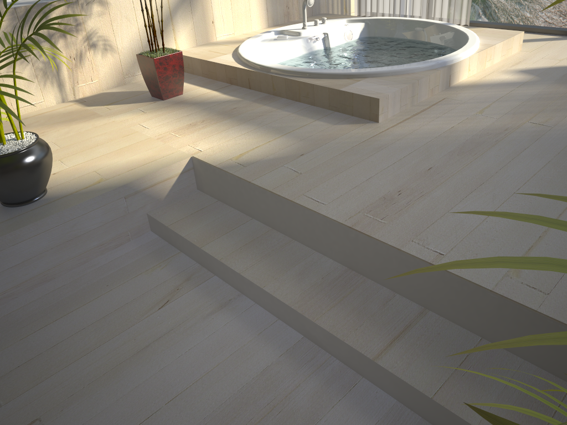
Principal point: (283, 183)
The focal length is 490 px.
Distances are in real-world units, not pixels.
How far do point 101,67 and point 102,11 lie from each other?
0.35 meters

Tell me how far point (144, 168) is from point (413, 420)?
1.45 m

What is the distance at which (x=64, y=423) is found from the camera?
53.4 inches

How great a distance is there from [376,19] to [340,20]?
29 cm

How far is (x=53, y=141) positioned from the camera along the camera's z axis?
2507 millimetres

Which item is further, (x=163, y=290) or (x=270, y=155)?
(x=270, y=155)

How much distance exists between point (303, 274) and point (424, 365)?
0.52m

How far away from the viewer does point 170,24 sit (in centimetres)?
347

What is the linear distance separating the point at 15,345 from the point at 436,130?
1.90 metres

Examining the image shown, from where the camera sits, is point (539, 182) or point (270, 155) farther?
point (270, 155)

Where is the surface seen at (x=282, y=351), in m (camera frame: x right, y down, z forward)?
(0.00, 0.52, 1.53)

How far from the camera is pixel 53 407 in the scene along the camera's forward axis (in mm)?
1406

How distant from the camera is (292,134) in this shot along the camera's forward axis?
236 centimetres

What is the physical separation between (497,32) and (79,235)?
2.95m

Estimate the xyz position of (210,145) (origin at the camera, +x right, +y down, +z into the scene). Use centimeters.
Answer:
(-34, -18, 232)

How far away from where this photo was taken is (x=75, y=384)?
147cm

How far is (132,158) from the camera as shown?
225 centimetres

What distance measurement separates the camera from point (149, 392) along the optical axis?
143 centimetres

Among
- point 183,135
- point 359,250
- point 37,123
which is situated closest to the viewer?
point 359,250

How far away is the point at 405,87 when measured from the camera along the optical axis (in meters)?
2.48

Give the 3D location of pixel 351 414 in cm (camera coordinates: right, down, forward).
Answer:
(18, 62, 132)

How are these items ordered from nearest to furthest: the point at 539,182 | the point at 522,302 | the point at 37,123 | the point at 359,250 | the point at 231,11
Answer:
the point at 522,302
the point at 359,250
the point at 539,182
the point at 37,123
the point at 231,11

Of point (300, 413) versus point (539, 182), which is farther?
point (539, 182)
